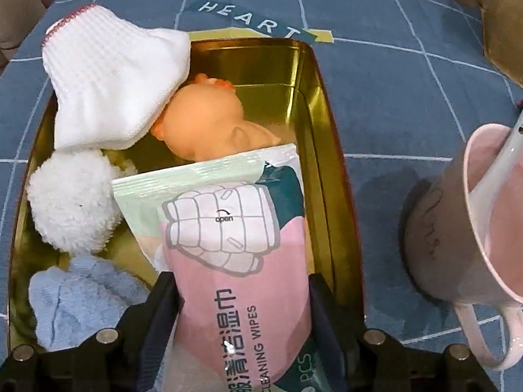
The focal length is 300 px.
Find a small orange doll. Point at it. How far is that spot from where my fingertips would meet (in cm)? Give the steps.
Where the fingertips would meet: at (239, 275), depth: about 13.1 cm
Small orange doll: at (201, 125), depth: about 15.9 cm
Forward = object depth - fingertip depth = 15.9 - 13.1 = 2.8 cm
Right of the fingertips: about -2.1 cm
Down from the fingertips: about -7.5 cm
Distance = sqrt(forward^2 + right^2 + down^2) = sqrt(2.8^2 + (-2.1)^2 + (-7.5)^2) = 8.3 cm
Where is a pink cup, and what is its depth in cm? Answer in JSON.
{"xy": [452, 265], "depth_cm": 11.5}
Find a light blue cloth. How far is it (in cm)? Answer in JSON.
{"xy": [74, 302], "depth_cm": 12.5}
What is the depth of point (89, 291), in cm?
13.0
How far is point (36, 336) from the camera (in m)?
0.126
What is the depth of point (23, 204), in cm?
13.7
